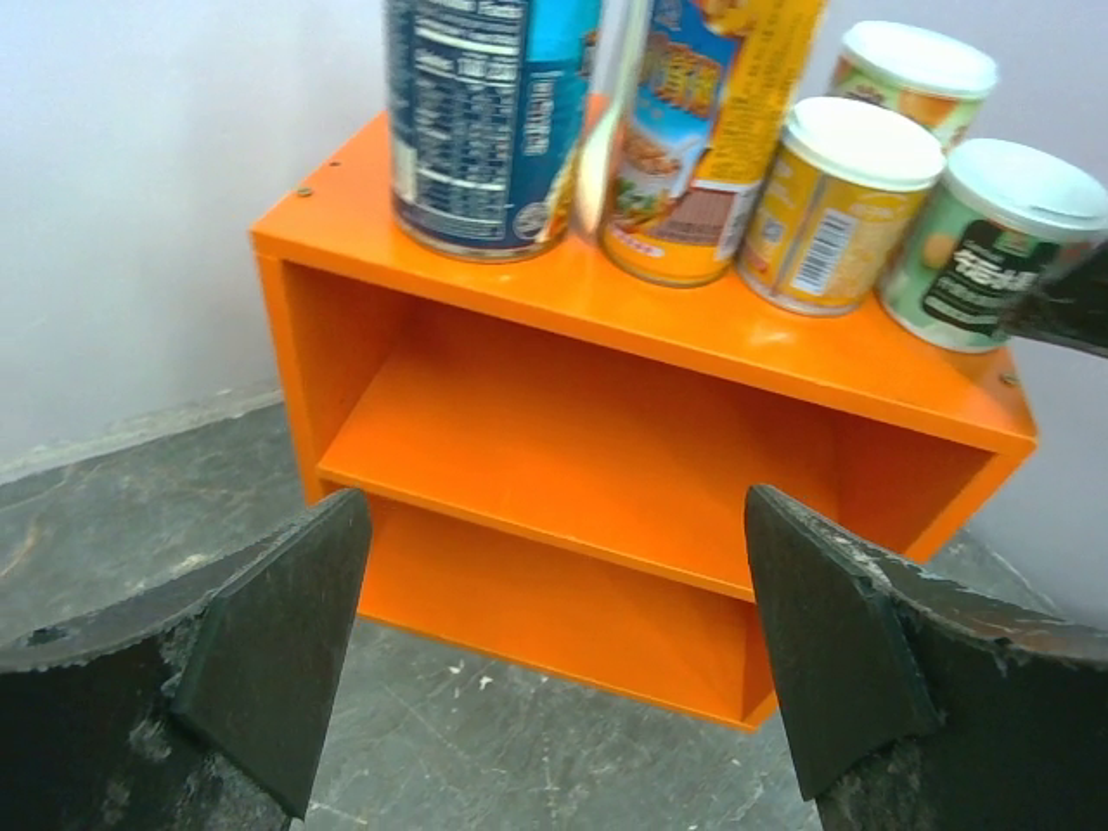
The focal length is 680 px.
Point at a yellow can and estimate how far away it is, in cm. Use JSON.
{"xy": [856, 168], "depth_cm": 25.8}
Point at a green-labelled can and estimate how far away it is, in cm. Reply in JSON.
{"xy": [1010, 208], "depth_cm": 25.8}
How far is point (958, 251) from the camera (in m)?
0.280
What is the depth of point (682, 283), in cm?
30.6
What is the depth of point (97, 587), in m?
0.521
